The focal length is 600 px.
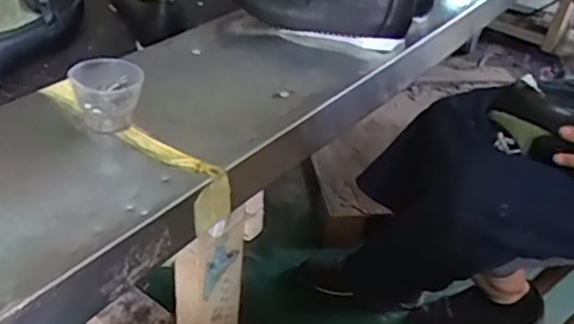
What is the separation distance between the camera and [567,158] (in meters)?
0.805

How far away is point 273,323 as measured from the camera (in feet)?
4.015

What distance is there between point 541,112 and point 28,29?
2.294 feet

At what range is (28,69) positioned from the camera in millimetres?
704

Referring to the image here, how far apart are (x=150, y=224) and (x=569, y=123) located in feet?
1.995

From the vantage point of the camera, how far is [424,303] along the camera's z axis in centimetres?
126.8

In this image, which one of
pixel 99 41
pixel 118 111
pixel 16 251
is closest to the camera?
pixel 16 251

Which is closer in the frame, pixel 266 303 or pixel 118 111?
pixel 118 111

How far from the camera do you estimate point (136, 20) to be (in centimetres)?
78.6

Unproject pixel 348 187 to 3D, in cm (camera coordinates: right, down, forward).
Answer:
(14.8, 6.2, 144.1)

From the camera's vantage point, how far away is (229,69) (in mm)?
703

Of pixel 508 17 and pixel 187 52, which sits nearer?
pixel 187 52

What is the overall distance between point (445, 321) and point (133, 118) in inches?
35.81

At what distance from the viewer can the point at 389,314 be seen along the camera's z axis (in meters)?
1.282

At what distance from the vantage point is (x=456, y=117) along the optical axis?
957 millimetres

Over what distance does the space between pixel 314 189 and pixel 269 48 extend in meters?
0.730

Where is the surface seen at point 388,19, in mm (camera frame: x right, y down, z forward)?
(126, -177, 743)

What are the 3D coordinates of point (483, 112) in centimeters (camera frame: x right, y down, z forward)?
(32.0, -8.0, 97.1)

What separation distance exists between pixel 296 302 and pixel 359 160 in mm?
478

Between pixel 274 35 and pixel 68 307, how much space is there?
18.10 inches

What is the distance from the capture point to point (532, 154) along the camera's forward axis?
859mm

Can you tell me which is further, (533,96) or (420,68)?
(420,68)

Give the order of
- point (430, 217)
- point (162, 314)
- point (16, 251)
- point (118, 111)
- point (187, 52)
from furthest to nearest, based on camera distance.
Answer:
point (162, 314) → point (430, 217) → point (187, 52) → point (118, 111) → point (16, 251)
